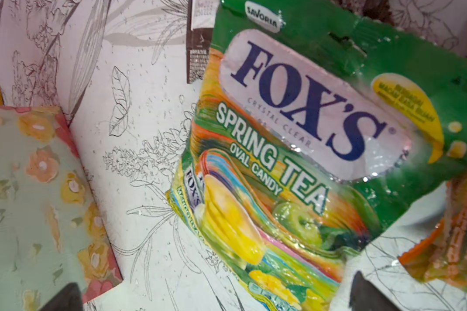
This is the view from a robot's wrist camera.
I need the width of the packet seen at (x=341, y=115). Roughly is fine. Looks like 15 cm.
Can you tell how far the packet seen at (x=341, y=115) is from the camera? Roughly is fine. I'd say 12 cm.
